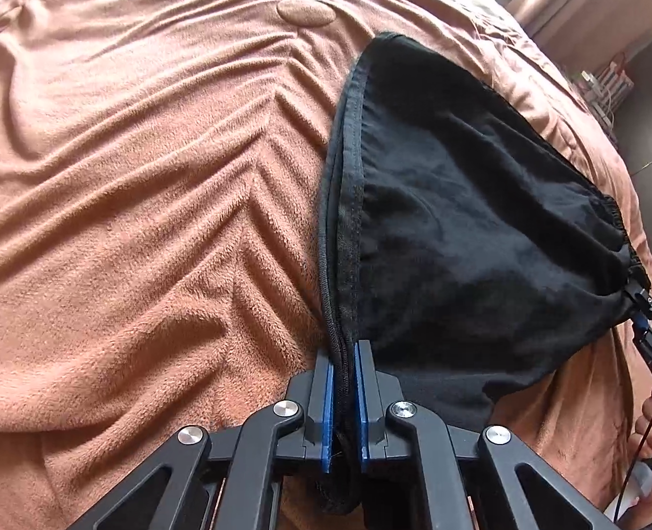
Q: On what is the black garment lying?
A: On a pinkish-brown plush blanket.
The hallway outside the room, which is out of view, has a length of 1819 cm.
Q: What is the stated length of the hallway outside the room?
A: The stated length of the hallway is 1819 cm.
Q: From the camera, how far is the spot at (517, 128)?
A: 8.7 inches
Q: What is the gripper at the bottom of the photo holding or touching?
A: The gripper is holding the edge of a black piece of fabric.
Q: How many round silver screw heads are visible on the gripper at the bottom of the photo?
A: There are four round silver screw heads visible on the gripper.
